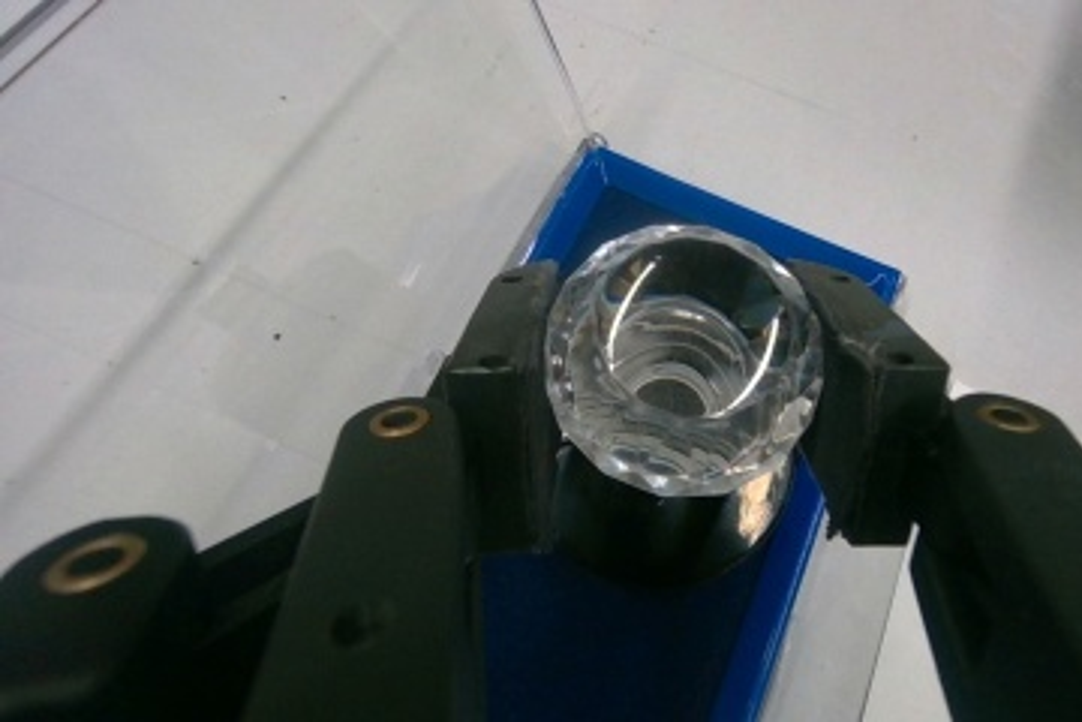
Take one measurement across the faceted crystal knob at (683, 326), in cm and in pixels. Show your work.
Physical span ≈ 4.1 cm
Edge pixels: (683, 227), (683, 494)
Apparent span = 494 − 227 = 267 px
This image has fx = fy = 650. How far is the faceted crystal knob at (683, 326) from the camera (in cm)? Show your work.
Distance from the camera = focal length × physical span ÷ apparent span = 650 × 4.1 ÷ 267 = 10.0 cm
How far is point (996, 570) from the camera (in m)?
0.062
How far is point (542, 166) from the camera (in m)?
0.178
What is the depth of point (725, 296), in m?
0.103
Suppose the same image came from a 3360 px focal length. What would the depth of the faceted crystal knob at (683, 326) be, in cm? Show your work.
Distance from the camera = focal length × physical span ÷ apparent span = 3360 × 4.1 ÷ 267 = 51.6 cm
